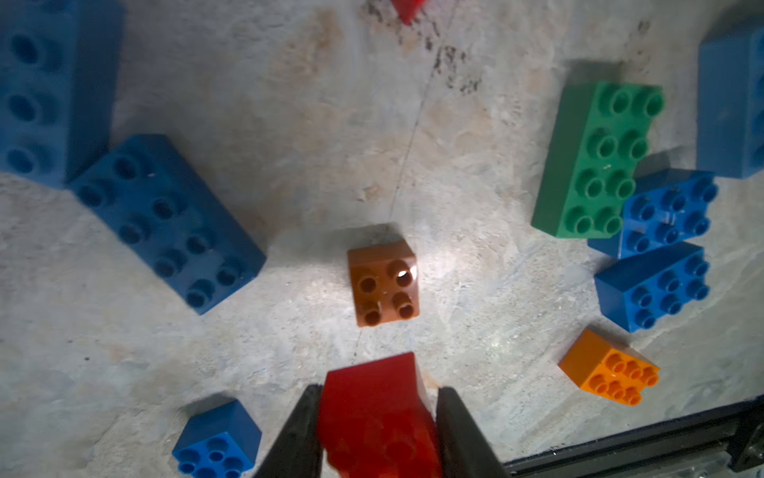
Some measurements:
Operator: To grasp the small brown brick located at column 382, row 283, what opening width is needed?
a: 0.7 centimetres
b: 0.4 centimetres
c: 3.0 centimetres
d: 1.5 centimetres
Robot: c
Operator: depth from camera for the small brown brick located at column 382, row 283
a: 12.4 centimetres
b: 7.3 centimetres
Robot: a
Operator: Give an estimate of the distance between the red brick located at column 373, row 413 and the small brown brick located at column 382, row 283.
a: 1.2 centimetres
b: 11.2 centimetres
c: 5.3 centimetres
d: 2.5 centimetres
Robot: c
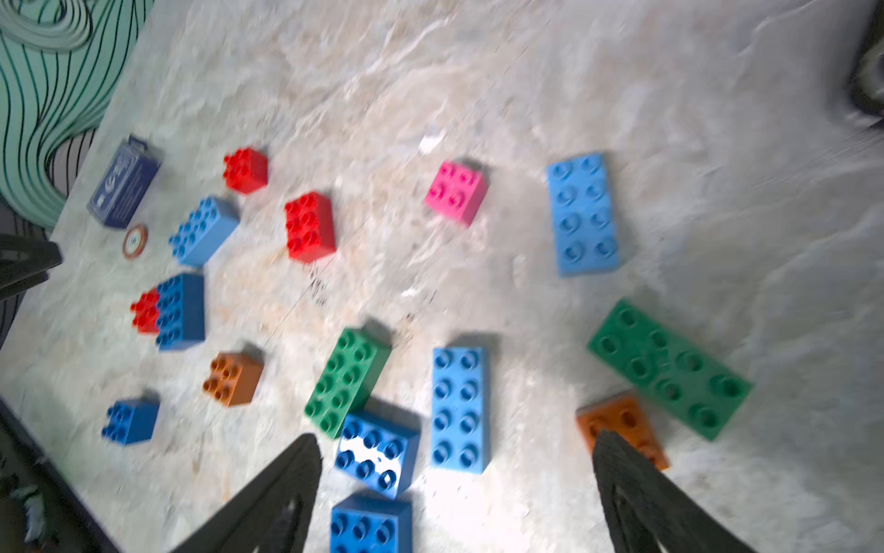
Operator: To grasp the light blue oblong brick located at column 459, row 410, what opening width is needed?
a: 3.4 centimetres
b: 5.3 centimetres
Robot: a
Operator: depth from camera for the dark blue square brick located at column 375, row 450
a: 64.5 centimetres
b: 35.4 centimetres
c: 19.4 centimetres
Robot: c
Operator: Give an estimate of the distance between the light blue oblong brick located at column 459, row 410 and the dark blue square brick located at column 375, row 450.
a: 4.0 centimetres
b: 6.1 centimetres
Robot: b
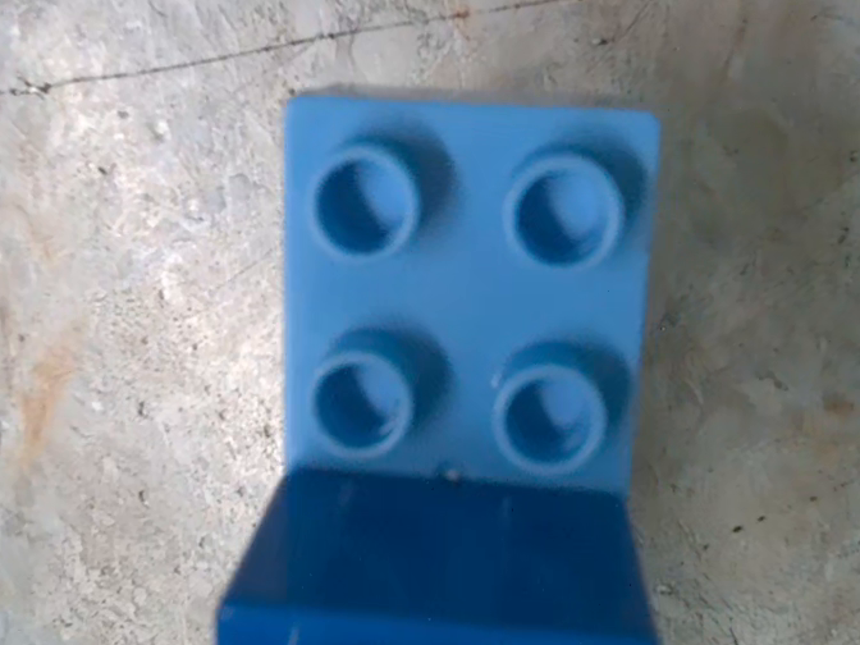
Operator: To grasp the light blue brick located at column 469, row 291, what opening width is needed?
a: 4.4 centimetres
b: 3.0 centimetres
Robot: b
Operator: depth from camera for the light blue brick located at column 469, row 291
a: 4.2 centimetres
b: 7.2 centimetres
Robot: b
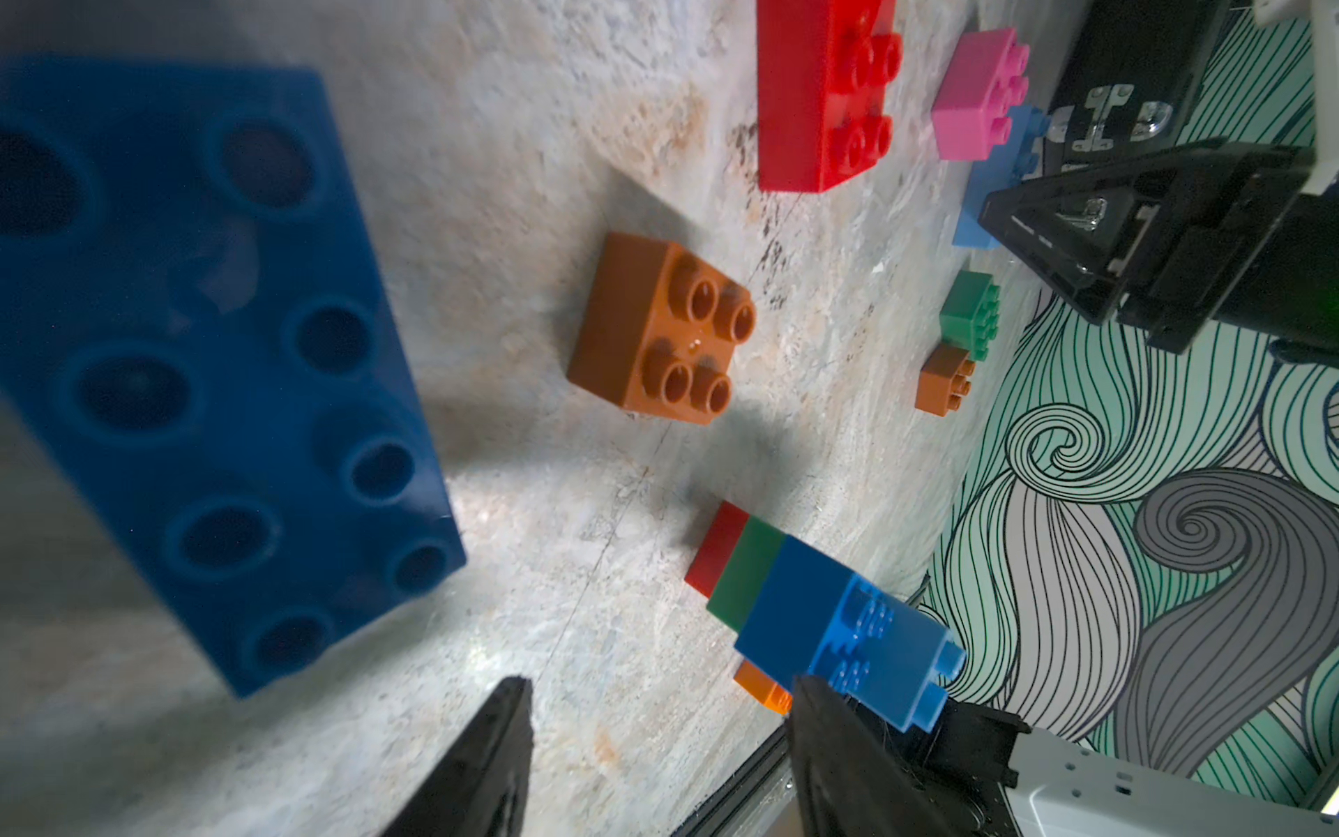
Operator: To grasp the brown brick located at column 658, row 328, what opening width is needed?
a: 3.6 centimetres
b: 14.7 centimetres
c: 1.8 centimetres
d: 7.3 centimetres
Robot: a
Operator: depth from camera for the dark blue brick located at column 180, row 360
a: 4.4 centimetres
b: 0.8 centimetres
c: 1.4 centimetres
d: 2.5 centimetres
Robot: a
